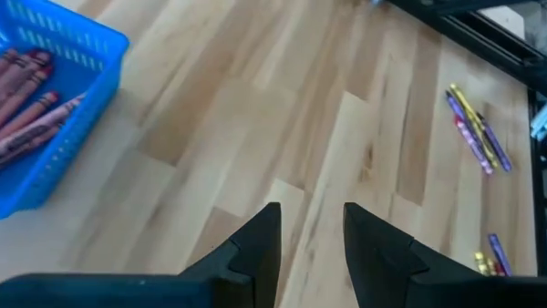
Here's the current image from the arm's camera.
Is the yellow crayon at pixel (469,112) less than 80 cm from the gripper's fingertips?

Yes.

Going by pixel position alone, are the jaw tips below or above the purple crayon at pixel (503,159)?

Below.

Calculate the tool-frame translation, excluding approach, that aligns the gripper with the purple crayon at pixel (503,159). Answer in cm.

29.5 cm right; 7.8 cm down.

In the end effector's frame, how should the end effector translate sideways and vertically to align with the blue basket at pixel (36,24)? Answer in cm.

21.1 cm left; 8.2 cm up.

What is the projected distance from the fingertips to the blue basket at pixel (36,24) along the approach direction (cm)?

15.9 cm.

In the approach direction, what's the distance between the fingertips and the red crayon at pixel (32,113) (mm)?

136 mm.

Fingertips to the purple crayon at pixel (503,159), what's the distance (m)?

0.427 m.

